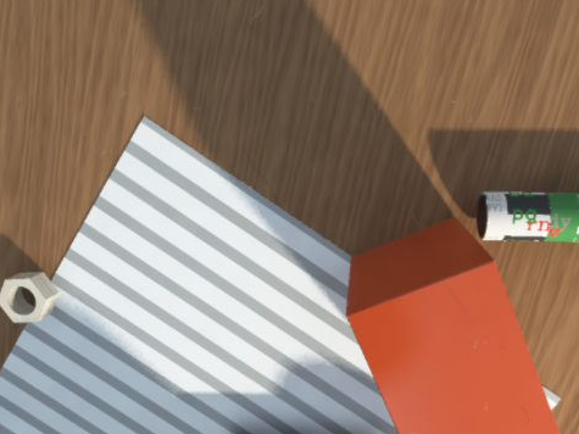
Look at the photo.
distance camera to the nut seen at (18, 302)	23.7 centimeters
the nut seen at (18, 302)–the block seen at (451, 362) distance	18.6 centimeters
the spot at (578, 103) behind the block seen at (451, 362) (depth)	4.4 centimeters
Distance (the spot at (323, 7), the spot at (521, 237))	11.3 centimeters
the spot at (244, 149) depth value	21.6 centimeters
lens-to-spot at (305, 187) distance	21.6 centimeters
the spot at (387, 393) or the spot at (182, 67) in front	the spot at (387, 393)
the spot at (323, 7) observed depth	20.2 centimeters
